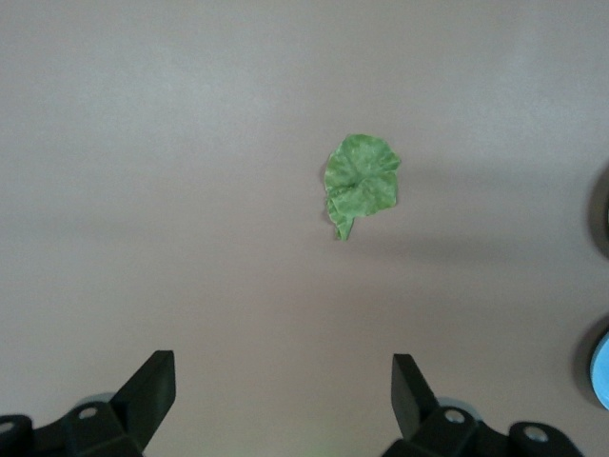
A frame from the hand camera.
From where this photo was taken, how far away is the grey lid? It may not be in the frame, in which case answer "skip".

skip

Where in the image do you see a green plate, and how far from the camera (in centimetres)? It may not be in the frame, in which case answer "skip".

skip

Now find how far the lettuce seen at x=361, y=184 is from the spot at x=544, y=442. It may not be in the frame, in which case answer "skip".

43.2 centimeters

